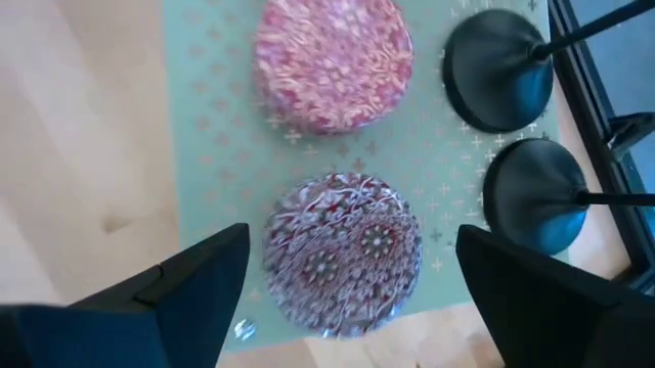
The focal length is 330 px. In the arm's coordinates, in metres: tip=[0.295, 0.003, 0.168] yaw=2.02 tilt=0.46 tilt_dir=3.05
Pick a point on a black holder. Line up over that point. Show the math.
Black holder: at (496, 70)
Where the gripper would land: (347, 234)
Gap right in the picture ≈ 0.084 m
Gap up in the picture ≈ 0.075 m
Picture right, in the arm's axes = (cos(yaw), sin(yaw)) = (cos(2.02), sin(2.02)) = (-0.434, 0.901)
Picture up, in the arm's axes = (-sin(yaw), cos(yaw)) = (-0.901, -0.434)
Move = gap right * picture right + gap up * picture up = 0.084 * (-0.434, 0.901) + 0.075 * (-0.901, -0.434) = (-0.104, 0.043) m
Target = tip + move = (0.295, 0.003) + (-0.104, 0.043) = (0.191, 0.046) m
Length of the move = sqrt((-0.104)^2 + 0.043^2) = 0.113 m
Lined up to begin with (within 0.02 m)? 0.113 >= 0.02, so no
